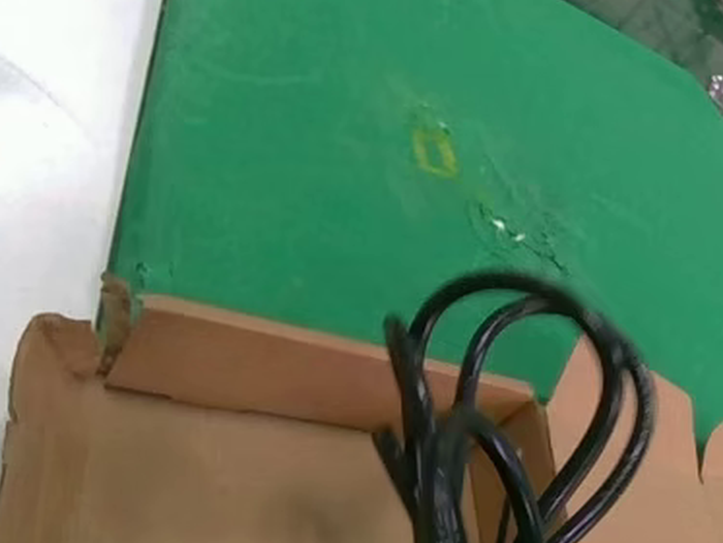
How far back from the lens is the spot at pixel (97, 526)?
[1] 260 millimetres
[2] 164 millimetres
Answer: 1
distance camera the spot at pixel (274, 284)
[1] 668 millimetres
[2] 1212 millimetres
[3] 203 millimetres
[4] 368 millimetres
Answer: 4
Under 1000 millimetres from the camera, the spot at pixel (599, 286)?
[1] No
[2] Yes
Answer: 2
